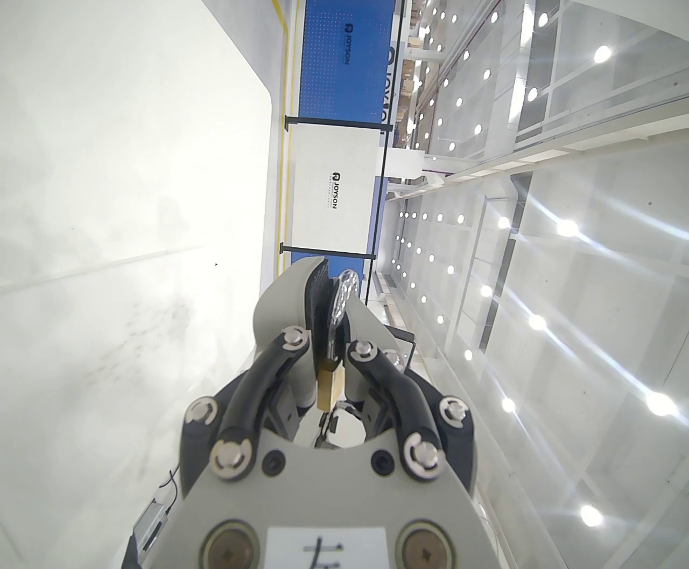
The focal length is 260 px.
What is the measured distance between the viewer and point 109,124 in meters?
0.191

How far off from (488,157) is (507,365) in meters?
6.400

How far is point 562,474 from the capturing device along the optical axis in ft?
18.571

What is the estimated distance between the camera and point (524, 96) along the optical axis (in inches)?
266.70

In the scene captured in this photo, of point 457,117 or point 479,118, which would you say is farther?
point 457,117

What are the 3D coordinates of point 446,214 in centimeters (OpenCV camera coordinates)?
(431.9, -270.6, 993.6)

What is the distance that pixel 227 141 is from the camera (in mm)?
380

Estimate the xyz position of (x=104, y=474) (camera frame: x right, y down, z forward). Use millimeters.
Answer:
(-222, 182, 226)

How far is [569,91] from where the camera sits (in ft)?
18.059

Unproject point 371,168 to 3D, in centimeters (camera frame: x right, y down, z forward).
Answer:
(39.3, -126.8, 280.3)

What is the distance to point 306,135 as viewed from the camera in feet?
8.916

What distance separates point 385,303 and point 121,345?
32.135 ft

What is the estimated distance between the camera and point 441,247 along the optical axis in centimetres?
1001.7

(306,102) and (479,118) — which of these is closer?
(306,102)

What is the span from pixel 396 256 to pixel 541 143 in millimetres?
6015

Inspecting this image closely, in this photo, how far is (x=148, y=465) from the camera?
0.295 meters

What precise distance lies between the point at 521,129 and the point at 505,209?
2283 millimetres

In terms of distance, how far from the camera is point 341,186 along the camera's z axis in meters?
2.896

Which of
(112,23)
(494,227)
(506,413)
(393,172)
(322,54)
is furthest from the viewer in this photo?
(393,172)

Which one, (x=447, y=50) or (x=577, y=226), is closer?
(x=577, y=226)

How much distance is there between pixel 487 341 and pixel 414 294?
3299mm

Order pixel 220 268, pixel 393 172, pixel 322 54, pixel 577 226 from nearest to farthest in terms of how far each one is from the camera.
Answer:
1. pixel 220 268
2. pixel 322 54
3. pixel 577 226
4. pixel 393 172

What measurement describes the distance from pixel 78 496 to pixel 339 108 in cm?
311.9
